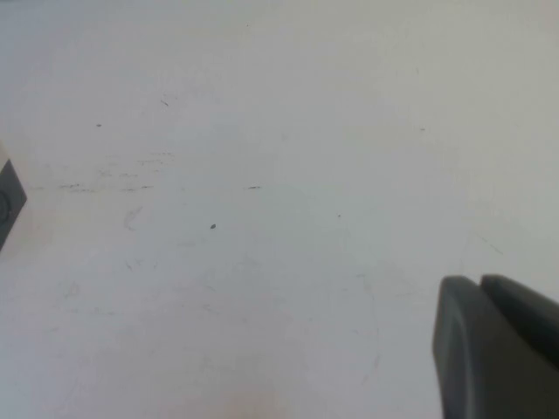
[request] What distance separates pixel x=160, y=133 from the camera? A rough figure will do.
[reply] 444 millimetres
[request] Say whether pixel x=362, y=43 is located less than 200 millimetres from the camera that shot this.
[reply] no
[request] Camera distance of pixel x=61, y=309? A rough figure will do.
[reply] 316 millimetres
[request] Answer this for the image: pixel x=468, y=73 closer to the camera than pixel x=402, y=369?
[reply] no
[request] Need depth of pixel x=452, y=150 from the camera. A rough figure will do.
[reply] 409 millimetres
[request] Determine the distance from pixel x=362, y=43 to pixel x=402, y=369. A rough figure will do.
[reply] 357 millimetres
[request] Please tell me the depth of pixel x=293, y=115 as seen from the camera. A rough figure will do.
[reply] 453 millimetres
